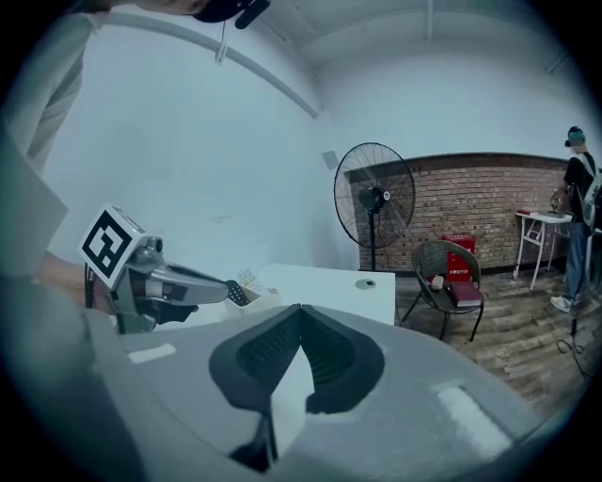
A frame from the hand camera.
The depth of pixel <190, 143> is 0.42 m.
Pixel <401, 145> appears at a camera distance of 1.17 m.
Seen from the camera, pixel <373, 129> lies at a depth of 1.25 m.
